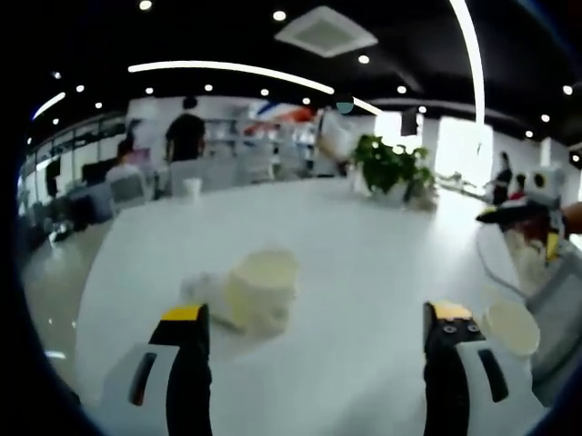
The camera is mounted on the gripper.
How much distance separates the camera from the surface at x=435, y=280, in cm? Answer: About 30.4 cm.
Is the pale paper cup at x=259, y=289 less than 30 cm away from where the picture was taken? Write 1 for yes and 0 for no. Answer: 1
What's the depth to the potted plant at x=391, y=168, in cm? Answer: About 70.4 cm.
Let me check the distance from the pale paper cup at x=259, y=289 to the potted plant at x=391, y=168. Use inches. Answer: About 27.9 in.
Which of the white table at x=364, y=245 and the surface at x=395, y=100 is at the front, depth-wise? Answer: The white table at x=364, y=245.
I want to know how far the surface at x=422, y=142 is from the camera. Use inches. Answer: About 175.5 in.
